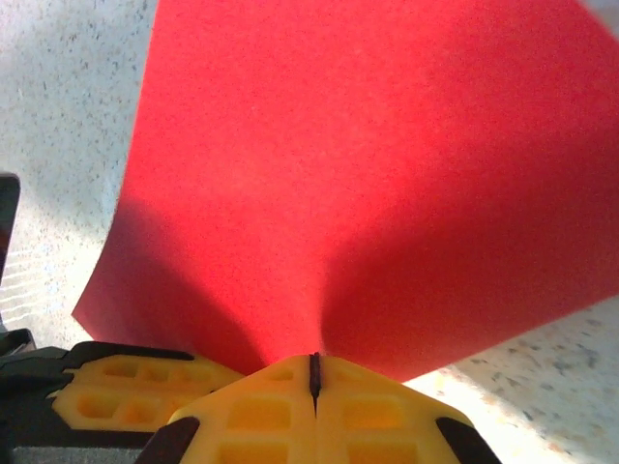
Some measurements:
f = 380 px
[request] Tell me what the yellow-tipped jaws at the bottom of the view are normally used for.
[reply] They are normally used for gripping and picking up objects.
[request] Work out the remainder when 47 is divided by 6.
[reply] The remainder is 5.
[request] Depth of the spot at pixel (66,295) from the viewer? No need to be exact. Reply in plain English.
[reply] From the viewpoint of this photo, the spot at pixel (66,295) is 31 centimetres away.
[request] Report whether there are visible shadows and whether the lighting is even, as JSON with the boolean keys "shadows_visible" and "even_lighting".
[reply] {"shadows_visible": true, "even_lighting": false}
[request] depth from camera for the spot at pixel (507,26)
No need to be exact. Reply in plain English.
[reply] The camera sees the spot at pixel (507,26) at a depth of 7 centimetres.
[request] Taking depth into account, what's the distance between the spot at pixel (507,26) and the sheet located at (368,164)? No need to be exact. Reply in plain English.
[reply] Taking depth into account, the spot at pixel (507,26) and the sheet located at (368,164) are 4 centimetres apart.
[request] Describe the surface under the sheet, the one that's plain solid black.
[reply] It's actually pale and speckled, not black.
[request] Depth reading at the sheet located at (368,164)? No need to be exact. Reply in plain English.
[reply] In camera coordinates, the sheet located at (368,164) has a depth of 10 centimetres.
